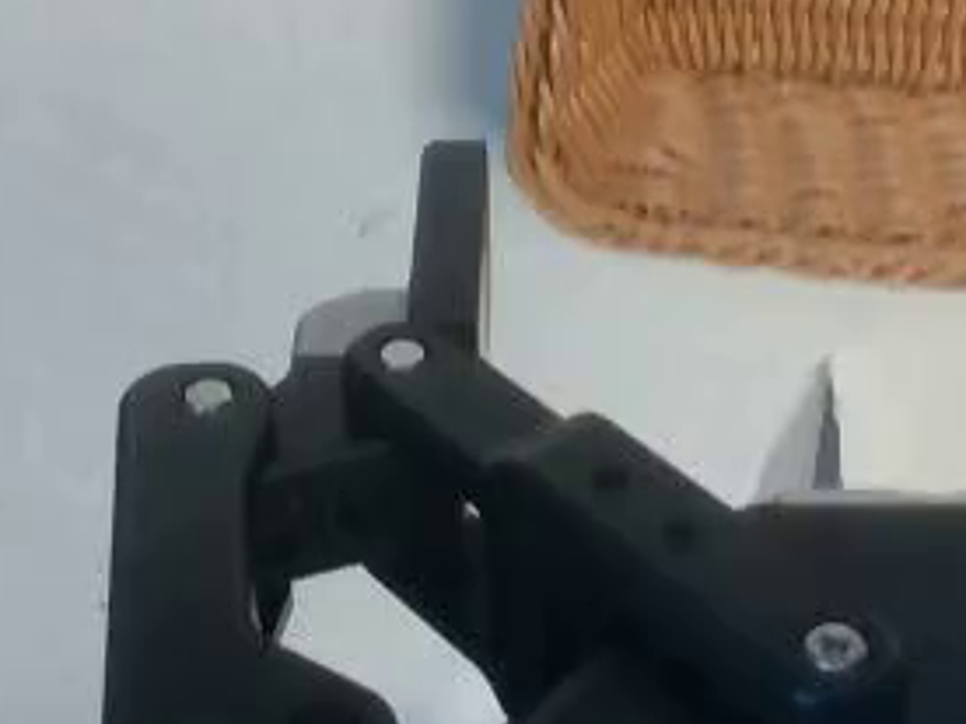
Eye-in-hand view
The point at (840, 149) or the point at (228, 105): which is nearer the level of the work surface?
the point at (228, 105)
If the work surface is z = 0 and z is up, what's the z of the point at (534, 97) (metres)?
0.058 meters
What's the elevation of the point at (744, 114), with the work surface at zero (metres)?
0.020 meters
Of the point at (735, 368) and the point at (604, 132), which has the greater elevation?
the point at (604, 132)
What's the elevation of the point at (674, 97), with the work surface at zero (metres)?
0.016 meters
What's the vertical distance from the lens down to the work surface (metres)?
0.518 meters
